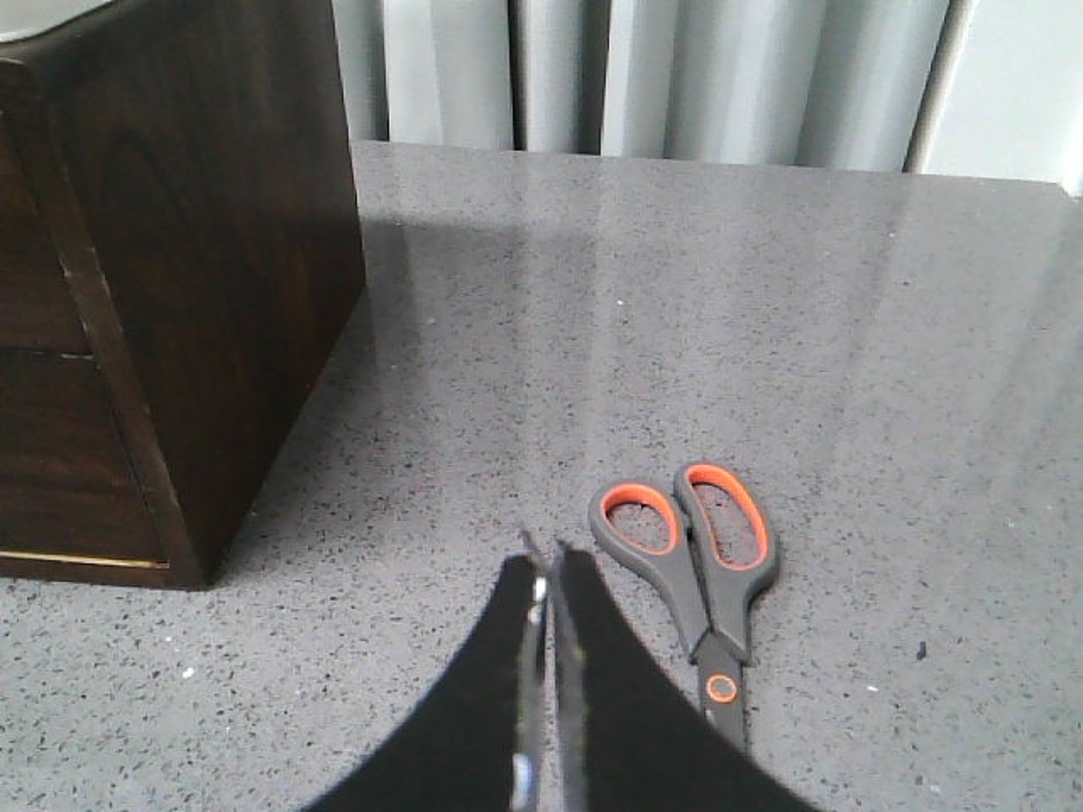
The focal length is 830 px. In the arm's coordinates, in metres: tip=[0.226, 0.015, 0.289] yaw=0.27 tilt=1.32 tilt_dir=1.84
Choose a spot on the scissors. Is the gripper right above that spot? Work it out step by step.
Scissors: pixel (708, 591)
Going straight down, the gripper lands: below the picture
Error right in the picture ~ 0.064 m
Error up in the picture ~ 0.145 m
Picture right, in the arm's axes = (cos(yaw), sin(yaw)) = (cos(0.27), sin(0.27)) = (0.964, 0.267)
Picture up, in the arm's axes = (-sin(yaw), cos(yaw)) = (-0.267, 0.964)
Move = error right * picture right + error up * picture up = 0.064 * (0.964, 0.267) + 0.145 * (-0.267, 0.964) = (0.023, 0.157) m
Target = tip + move = (0.226, 0.015) + (0.023, 0.157) = (0.249, 0.172) m
Length of the move = sqrt(0.023**2 + 0.157**2) = 0.159 m
Lined up (within 0.02 m)? 0.159 >= 0.02, so no
